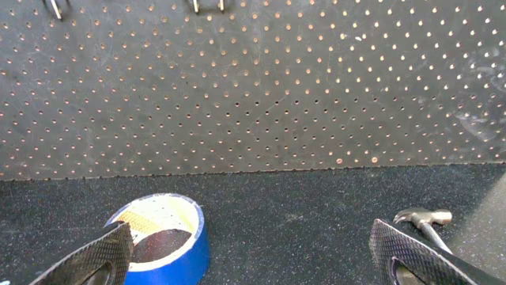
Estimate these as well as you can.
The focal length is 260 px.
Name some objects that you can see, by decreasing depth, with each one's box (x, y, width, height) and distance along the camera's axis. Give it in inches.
1. metal claw hammer: [394, 207, 58, 47]; 10.8 in
2. blue tape roll: [106, 193, 104, 92]; 8.5 in

